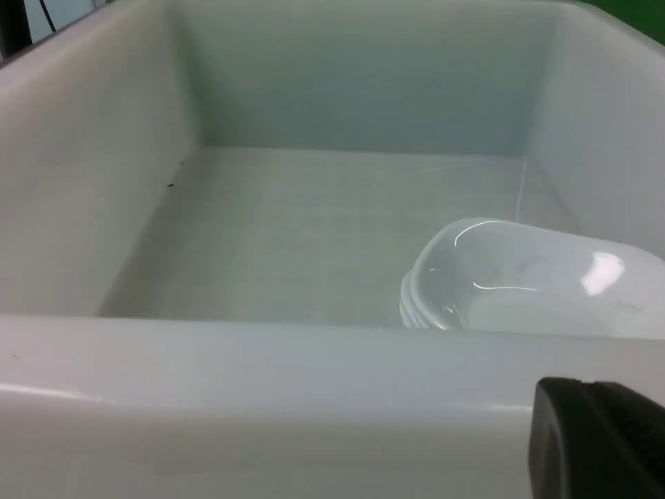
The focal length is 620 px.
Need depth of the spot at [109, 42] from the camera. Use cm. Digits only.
43.2
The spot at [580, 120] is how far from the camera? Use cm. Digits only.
51.5
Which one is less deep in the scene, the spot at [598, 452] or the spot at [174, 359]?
spot at [598, 452]
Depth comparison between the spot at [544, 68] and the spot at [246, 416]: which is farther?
spot at [544, 68]
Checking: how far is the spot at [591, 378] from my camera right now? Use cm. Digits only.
14.7
